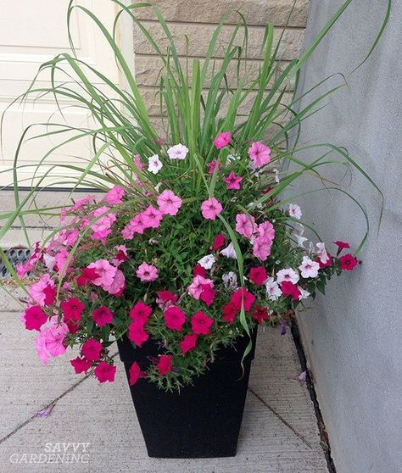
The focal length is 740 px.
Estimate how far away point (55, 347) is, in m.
1.690
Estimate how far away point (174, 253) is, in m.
1.735
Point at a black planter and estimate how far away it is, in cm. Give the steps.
Position in the image: (192, 406)
Opposite edges: (136, 414), (245, 397)
Span in the image = √((245 − 136)² + (414 − 397)²) = 110 px
True span ≈ 28.0 cm
Depth = focal length × true span ÷ span in the image = 740 × 28.0 ÷ 110 = 188.4 cm
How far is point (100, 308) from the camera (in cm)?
165.6
